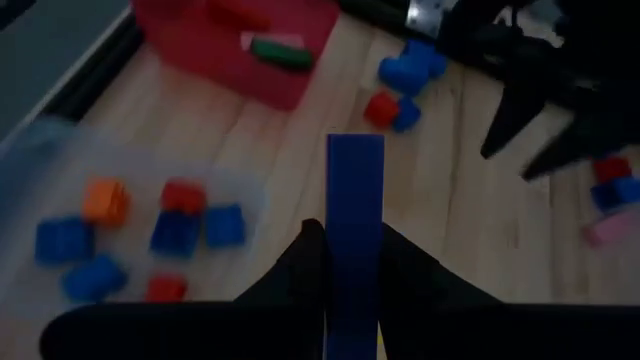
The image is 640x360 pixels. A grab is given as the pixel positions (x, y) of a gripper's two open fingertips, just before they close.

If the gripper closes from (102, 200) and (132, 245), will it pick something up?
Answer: No

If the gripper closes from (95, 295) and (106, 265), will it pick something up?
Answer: No

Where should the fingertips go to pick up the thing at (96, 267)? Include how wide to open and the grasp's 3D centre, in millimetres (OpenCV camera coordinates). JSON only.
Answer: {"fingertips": [[86, 258], [119, 307]], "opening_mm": 48, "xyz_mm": [-171, 78, 250]}

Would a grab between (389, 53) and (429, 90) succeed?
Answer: Yes

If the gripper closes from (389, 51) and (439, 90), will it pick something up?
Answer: Yes

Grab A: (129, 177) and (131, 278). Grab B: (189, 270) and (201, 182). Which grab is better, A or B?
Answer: B

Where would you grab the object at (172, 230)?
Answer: [[195, 270], [212, 186]]

